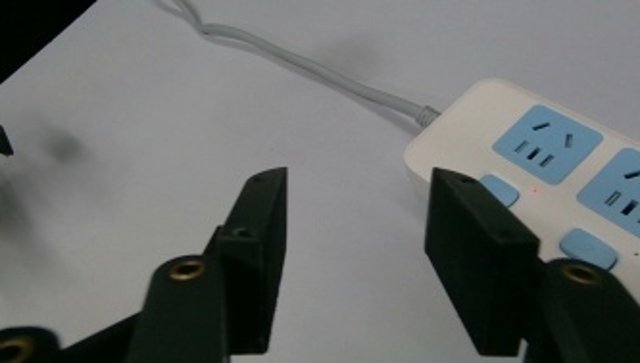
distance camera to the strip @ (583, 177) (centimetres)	17.5
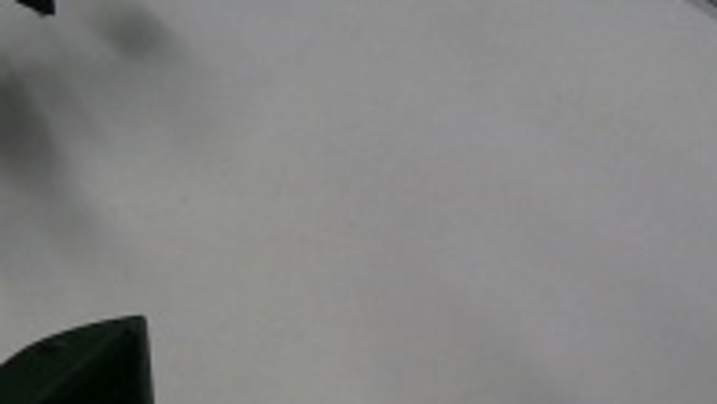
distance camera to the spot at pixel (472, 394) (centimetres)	22.3
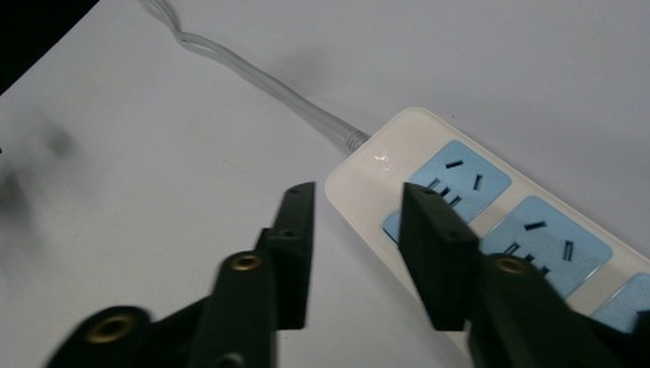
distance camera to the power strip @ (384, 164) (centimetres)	16.8
